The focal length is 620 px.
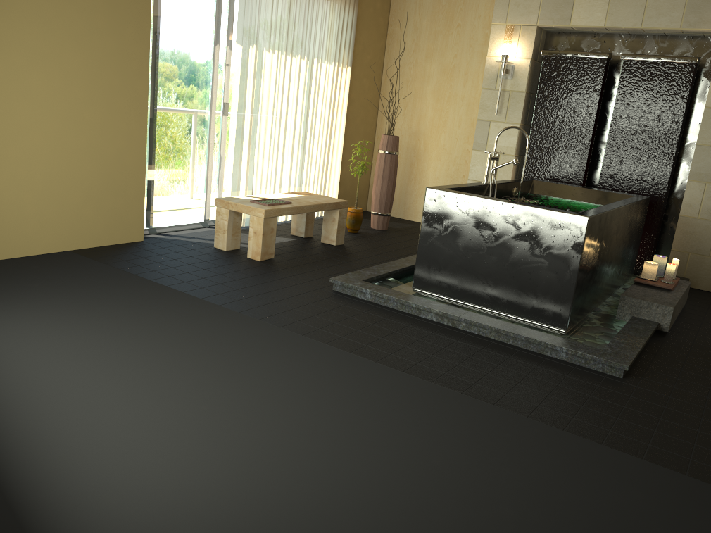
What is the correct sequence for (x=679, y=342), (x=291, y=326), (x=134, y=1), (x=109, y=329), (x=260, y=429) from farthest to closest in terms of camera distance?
(x=134, y=1) > (x=679, y=342) > (x=291, y=326) > (x=109, y=329) > (x=260, y=429)

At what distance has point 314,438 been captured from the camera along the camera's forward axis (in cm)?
234

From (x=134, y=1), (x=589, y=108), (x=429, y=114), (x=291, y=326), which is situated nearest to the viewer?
(x=291, y=326)

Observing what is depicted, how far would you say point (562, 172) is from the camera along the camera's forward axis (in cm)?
599

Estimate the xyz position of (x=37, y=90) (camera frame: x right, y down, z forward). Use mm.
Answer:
(-2037, -1128, 3982)

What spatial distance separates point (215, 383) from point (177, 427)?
0.40 m

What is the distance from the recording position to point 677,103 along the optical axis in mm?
5365

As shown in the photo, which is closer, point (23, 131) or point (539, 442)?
point (539, 442)

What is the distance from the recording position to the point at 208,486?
199 cm

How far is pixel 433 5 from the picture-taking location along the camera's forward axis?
267 inches

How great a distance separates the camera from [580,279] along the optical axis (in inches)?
148

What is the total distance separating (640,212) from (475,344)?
2.47 meters

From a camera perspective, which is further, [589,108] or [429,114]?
[429,114]

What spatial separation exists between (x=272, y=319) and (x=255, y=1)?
3137mm

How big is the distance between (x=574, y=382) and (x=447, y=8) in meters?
4.90

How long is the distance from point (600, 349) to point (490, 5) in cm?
438

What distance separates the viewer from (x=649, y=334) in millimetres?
3789

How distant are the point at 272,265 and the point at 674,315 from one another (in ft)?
9.16

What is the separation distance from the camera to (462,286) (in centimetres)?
410

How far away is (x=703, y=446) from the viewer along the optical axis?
2620 mm

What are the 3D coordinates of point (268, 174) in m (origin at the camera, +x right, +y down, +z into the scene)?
(-0.83, -0.88, 5.94)

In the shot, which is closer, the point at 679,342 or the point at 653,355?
the point at 653,355

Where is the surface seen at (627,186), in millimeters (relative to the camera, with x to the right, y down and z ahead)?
(2481, -732, 5681)
